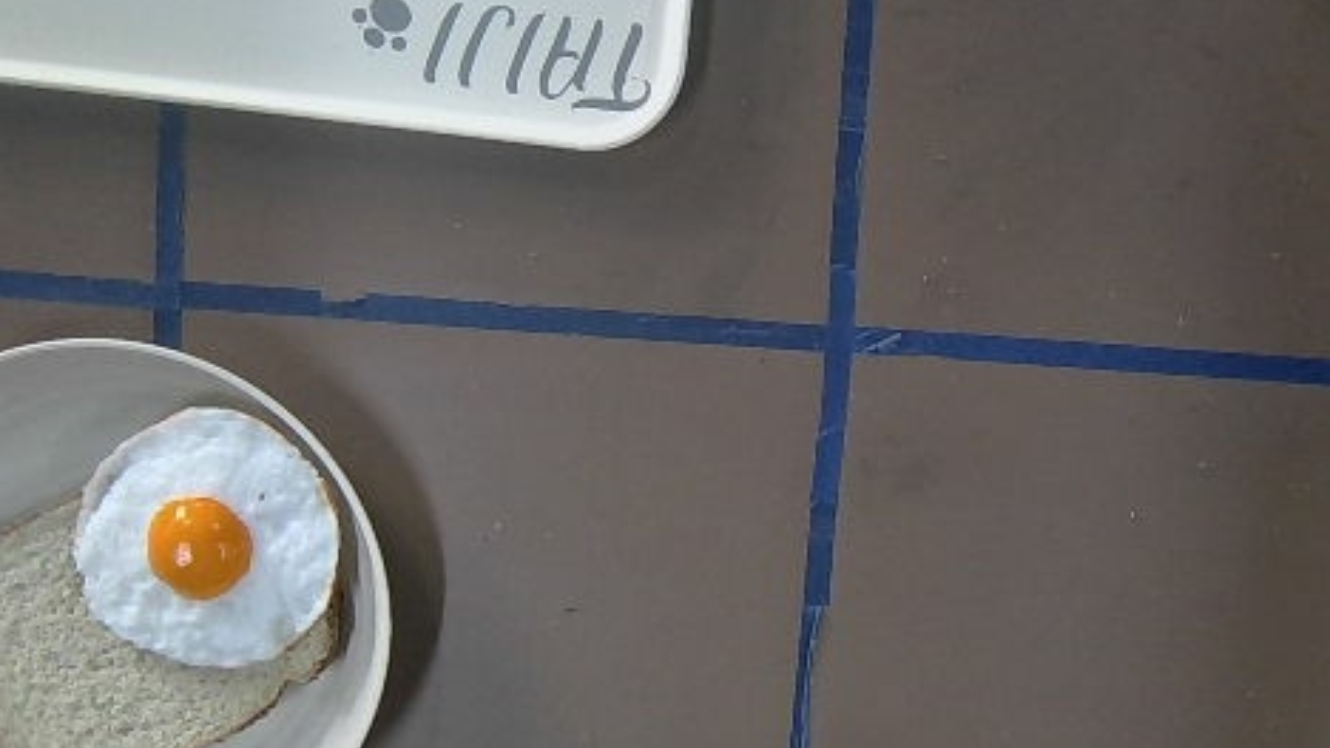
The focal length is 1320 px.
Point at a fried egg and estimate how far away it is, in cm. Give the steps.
Pixel: (206, 521)
Edge pixels: (77, 518), (336, 555)
Apparent size = sqrt((336 - 77)^2 + (555 - 518)^2) = 262 px
Physical size: about 8.7 cm
Depth = focal length * physical size / apparent size = 1320 * 8.7 / 262 = 43.8 cm
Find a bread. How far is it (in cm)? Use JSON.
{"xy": [86, 712], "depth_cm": 46.3}
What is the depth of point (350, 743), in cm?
46.8
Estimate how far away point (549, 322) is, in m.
0.479
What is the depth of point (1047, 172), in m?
0.480
